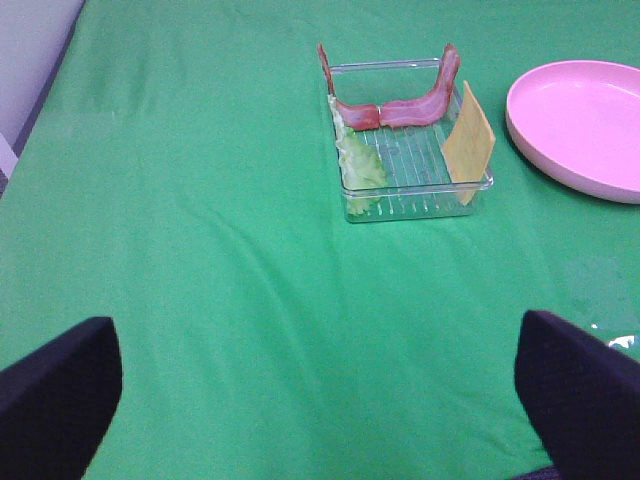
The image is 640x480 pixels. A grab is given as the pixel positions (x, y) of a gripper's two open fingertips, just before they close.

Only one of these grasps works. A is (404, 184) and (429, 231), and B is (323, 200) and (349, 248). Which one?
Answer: A

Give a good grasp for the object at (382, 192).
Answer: [[317, 189], [385, 177]]

